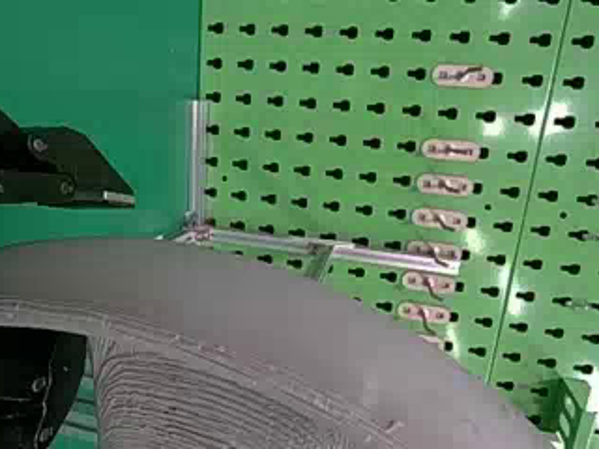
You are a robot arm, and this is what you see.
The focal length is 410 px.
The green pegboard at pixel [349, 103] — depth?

59.5 centimetres

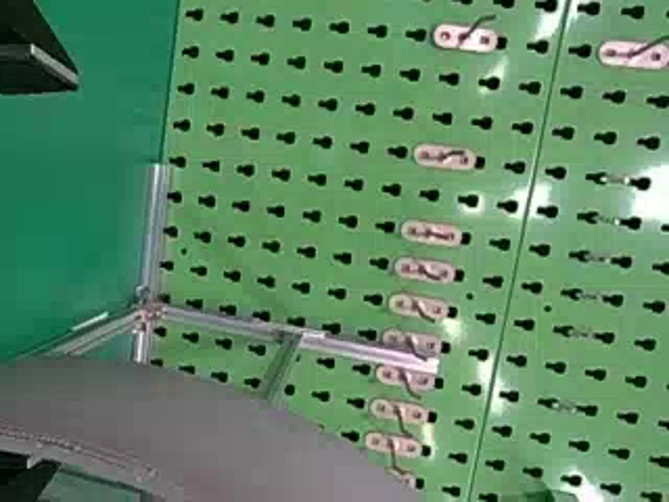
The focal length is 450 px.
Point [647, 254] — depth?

59.9 centimetres

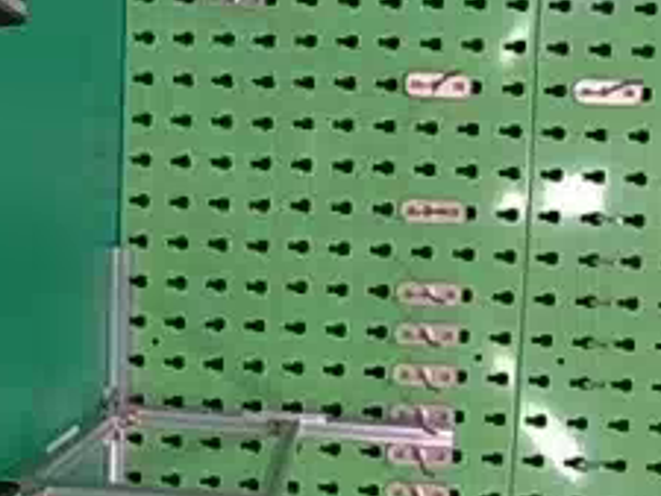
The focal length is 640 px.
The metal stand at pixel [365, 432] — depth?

75.6 centimetres

